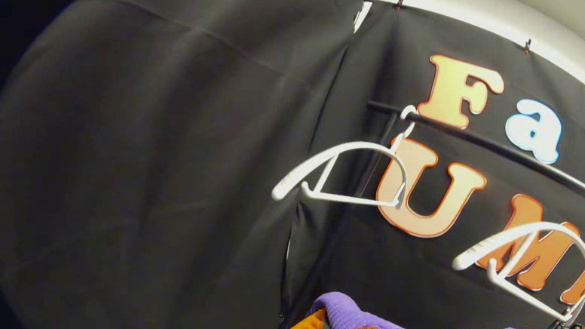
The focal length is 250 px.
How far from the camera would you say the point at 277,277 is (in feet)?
3.061

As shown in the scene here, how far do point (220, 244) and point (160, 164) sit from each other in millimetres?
341

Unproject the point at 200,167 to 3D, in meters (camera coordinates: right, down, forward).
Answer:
(-0.195, 0.003, 0.483)

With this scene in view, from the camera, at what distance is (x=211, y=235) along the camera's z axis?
573mm

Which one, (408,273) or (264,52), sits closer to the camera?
(264,52)

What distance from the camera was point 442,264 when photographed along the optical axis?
617mm

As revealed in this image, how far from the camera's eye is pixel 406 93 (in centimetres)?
76.0

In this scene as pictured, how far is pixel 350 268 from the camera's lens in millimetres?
815

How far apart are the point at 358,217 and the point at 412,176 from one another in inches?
10.07

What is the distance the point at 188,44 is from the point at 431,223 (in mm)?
813

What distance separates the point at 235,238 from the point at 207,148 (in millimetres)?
342

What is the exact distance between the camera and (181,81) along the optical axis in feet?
1.192

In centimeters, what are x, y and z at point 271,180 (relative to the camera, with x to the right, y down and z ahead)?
(-6.7, 5.7, 76.5)

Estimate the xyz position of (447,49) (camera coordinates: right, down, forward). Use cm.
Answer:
(56.6, -54.9, 70.6)

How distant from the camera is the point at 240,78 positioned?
49.1cm

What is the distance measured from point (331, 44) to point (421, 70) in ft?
1.148

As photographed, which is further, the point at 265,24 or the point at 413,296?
the point at 413,296

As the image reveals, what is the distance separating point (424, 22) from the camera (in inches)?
30.46

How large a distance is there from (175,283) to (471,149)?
940 millimetres

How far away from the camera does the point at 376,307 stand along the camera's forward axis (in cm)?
75.3

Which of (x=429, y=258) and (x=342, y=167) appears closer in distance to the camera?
(x=429, y=258)
